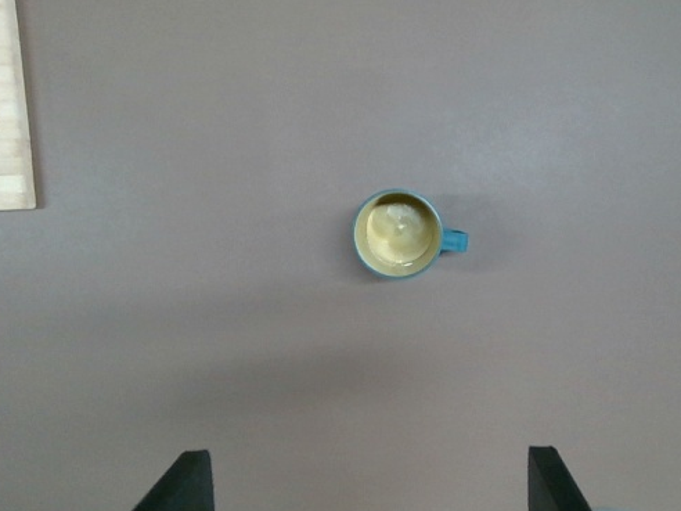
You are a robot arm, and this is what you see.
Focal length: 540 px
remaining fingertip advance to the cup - 41.3 centimeters.
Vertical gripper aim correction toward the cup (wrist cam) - Up.
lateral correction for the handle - 6.3 centimeters to the right.
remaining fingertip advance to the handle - 39.4 centimeters.
